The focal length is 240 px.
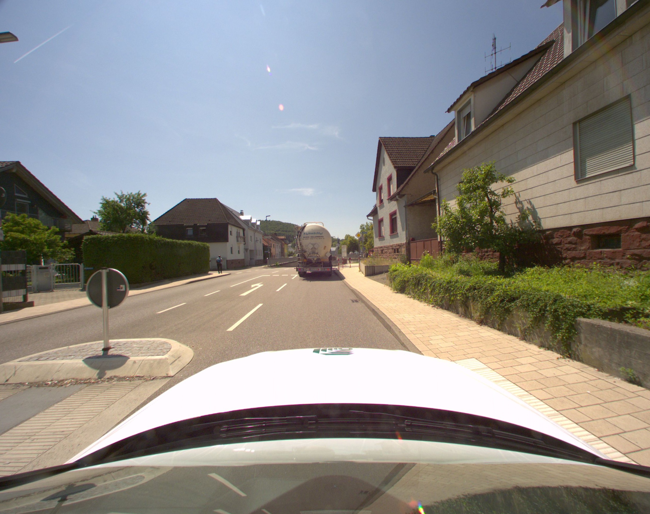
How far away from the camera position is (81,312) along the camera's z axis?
288 inches

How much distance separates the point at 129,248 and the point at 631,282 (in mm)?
17835

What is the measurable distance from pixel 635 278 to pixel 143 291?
16014mm

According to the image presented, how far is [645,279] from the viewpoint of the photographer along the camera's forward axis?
3.69m

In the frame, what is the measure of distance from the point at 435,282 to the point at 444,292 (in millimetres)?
587

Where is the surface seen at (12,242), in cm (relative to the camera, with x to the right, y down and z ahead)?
(-1682, -66, 1289)

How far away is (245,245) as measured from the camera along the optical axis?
158ft

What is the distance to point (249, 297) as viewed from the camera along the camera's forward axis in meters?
9.60

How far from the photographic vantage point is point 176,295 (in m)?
10.3

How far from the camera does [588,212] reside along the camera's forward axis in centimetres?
529

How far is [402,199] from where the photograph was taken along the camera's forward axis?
15750 mm

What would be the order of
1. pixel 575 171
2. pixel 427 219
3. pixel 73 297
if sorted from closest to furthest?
pixel 575 171 < pixel 73 297 < pixel 427 219

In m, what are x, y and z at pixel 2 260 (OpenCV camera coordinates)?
(-9.63, 0.14, 7.16)

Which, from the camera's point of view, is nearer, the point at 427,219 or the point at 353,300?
the point at 353,300

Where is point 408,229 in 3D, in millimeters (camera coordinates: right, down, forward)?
(5075, -1673, 15718)

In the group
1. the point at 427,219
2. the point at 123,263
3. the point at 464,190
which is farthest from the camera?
the point at 427,219

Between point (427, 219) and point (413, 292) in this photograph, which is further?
point (427, 219)

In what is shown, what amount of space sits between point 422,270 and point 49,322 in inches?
420

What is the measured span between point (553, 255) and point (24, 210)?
33227 mm

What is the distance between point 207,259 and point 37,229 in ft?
32.7

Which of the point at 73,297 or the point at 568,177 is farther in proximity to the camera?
the point at 73,297

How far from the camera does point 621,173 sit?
4698 millimetres

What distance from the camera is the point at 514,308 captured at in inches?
153
